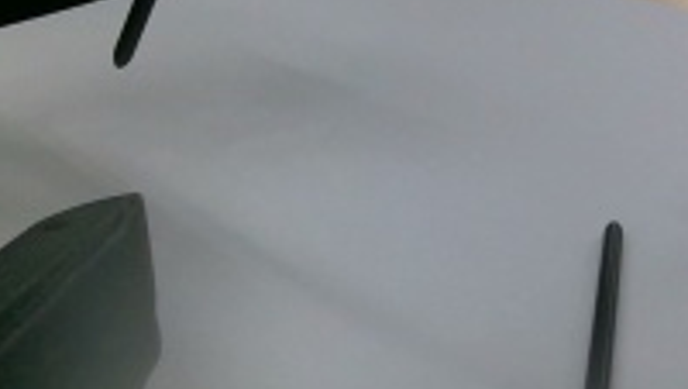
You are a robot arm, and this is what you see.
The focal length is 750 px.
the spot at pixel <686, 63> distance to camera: 0.384 m
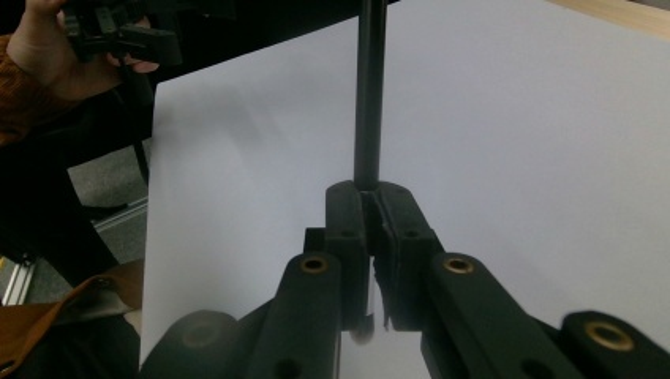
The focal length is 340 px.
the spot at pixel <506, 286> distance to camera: 0.194 m
